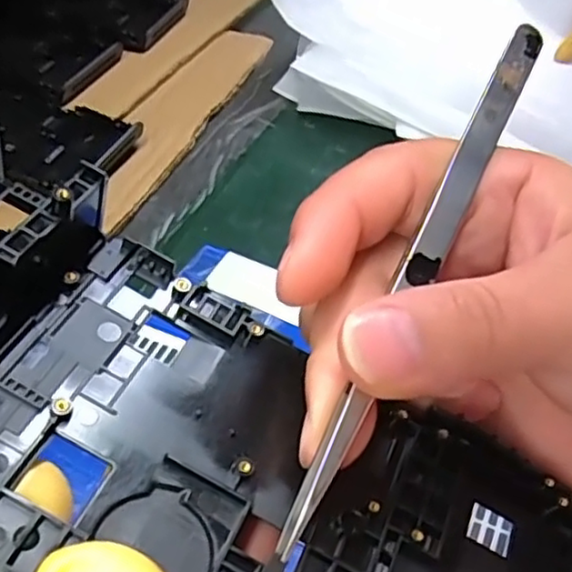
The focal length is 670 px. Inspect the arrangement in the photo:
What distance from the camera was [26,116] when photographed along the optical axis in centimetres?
43.4

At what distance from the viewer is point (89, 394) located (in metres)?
0.131

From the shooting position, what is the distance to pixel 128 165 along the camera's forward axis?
0.416m

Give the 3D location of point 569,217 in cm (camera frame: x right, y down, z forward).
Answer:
(5.9, -1.4, 14.1)

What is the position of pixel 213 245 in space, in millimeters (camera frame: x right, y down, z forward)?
(-40, -22, 367)

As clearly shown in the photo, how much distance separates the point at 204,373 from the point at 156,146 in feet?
1.031

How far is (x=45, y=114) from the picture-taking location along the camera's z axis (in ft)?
1.433

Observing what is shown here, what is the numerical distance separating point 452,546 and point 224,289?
22.4 centimetres

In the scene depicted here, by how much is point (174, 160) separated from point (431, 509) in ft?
1.078

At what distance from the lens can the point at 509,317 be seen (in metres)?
0.120

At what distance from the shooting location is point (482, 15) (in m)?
0.557

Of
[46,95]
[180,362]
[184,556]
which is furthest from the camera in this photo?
[46,95]

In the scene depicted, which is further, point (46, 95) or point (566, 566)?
point (46, 95)

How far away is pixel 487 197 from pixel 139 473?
0.093m

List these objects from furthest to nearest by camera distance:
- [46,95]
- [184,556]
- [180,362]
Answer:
[46,95], [180,362], [184,556]

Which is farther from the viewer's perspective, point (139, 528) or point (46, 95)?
point (46, 95)

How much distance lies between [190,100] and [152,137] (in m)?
0.043

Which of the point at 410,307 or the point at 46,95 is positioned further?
the point at 46,95

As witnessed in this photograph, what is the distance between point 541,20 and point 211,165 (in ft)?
1.033

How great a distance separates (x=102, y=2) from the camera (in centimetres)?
55.1

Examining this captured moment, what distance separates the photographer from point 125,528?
0.118 metres

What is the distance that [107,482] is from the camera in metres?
0.122

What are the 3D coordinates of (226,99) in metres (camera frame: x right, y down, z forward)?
(-0.041, -0.130, 0.475)
